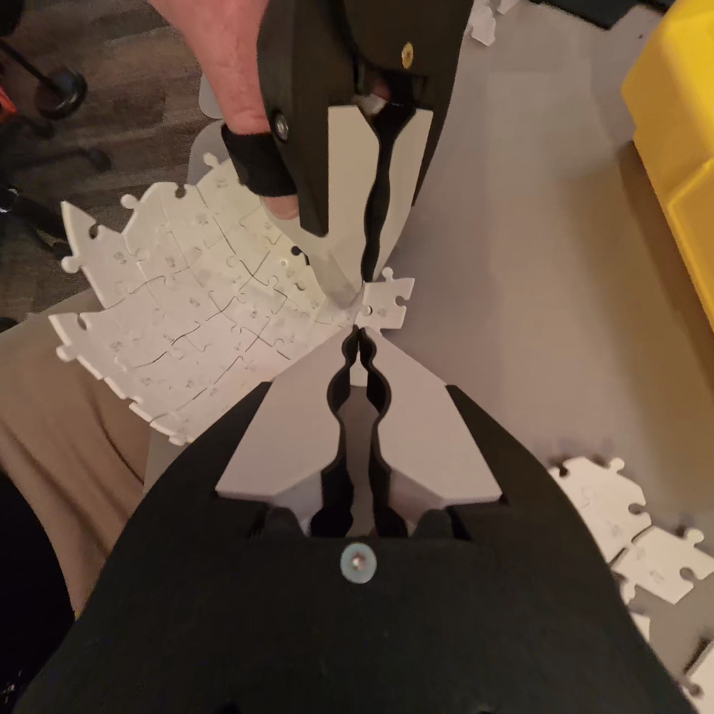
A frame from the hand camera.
What's the camera depth reading for pixel <235, 271>? In cm, please.
Answer: 16.7
Is pixel <85, 224> less than 20 cm out from the lens? (yes/no)
Answer: Yes.
How far does pixel <662, 362> lie from the point of view of this shot? In cm, please.
Answer: 14.7
Which of pixel <188, 34> and pixel <225, 491> is at the greater distance from the camera?
Answer: pixel <188, 34>
